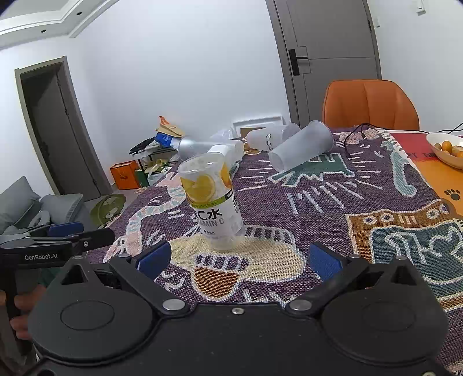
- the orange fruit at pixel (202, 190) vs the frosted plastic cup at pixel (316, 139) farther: The frosted plastic cup
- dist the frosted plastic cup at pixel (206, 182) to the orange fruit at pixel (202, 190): 1.0cm
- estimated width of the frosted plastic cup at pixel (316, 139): 6.5cm
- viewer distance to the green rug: 220.3cm
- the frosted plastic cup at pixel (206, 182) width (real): 5.4cm
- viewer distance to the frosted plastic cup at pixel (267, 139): 53.3cm
